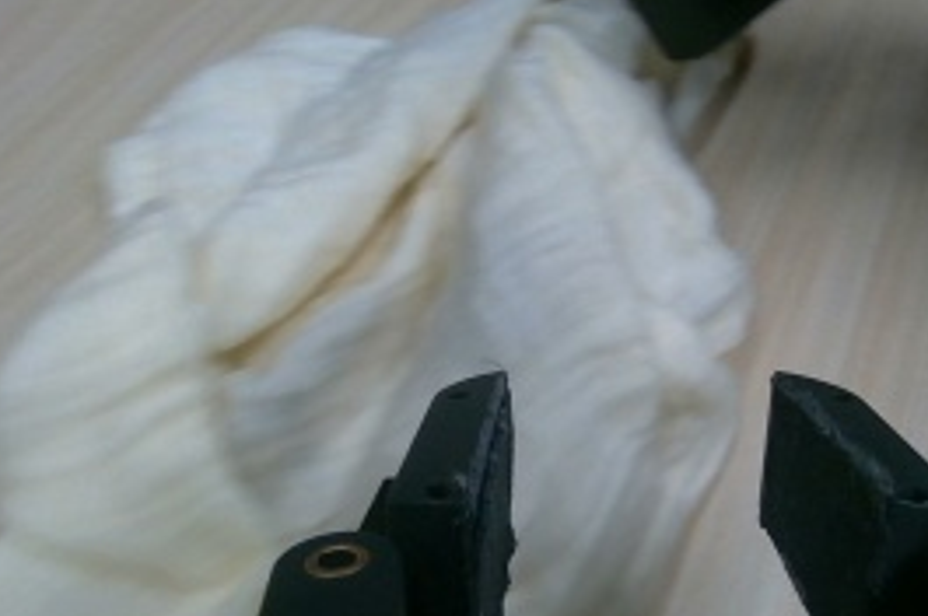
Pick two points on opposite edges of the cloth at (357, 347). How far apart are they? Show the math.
Actual size ≈ 13.9 cm
Opposite edges: (16, 343), (734, 352)
Size in the image = √((734 - 16)² + (352 - 343)²) = 718 px
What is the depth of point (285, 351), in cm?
16.5
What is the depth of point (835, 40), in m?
0.25
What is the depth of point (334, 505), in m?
0.15
